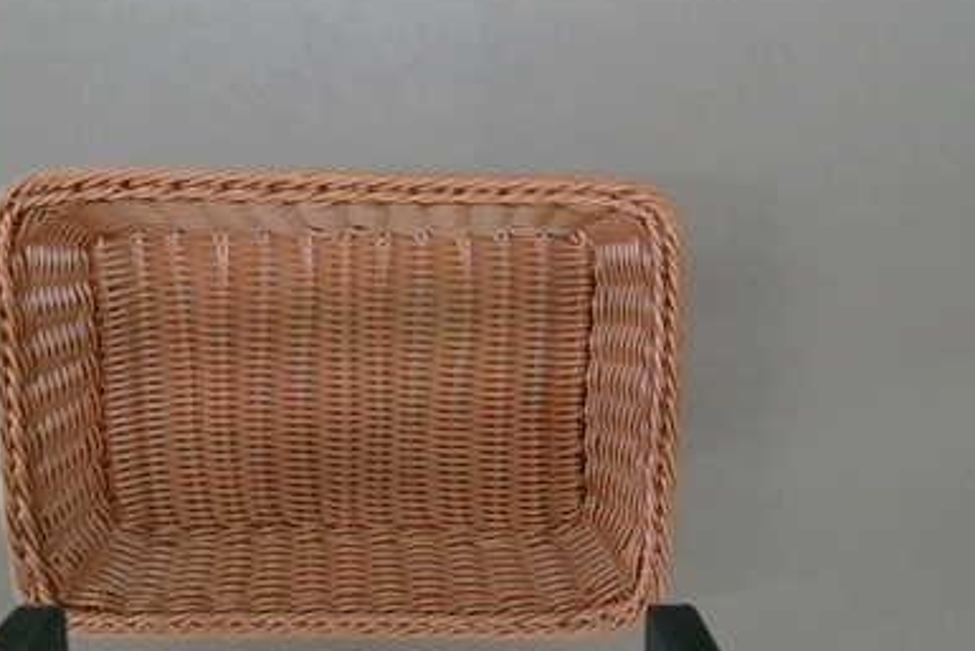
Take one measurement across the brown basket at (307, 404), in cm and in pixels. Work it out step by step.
Real size ≈ 24.2 cm
Edge pixels: (333, 173), (333, 632)
Size in the image = 632 - 173 = 459 px
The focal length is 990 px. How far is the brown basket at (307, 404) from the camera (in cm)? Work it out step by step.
Distance from the camera = focal length * real size / size in the image = 990 * 24.2 / 459 = 52.2 cm
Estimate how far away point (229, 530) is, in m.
0.57
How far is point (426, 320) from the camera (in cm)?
54.7
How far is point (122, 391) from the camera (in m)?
0.55
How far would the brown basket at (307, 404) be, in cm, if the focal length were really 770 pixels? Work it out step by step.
Distance from the camera = focal length * real size / size in the image = 770 * 24.2 / 459 = 40.6 cm
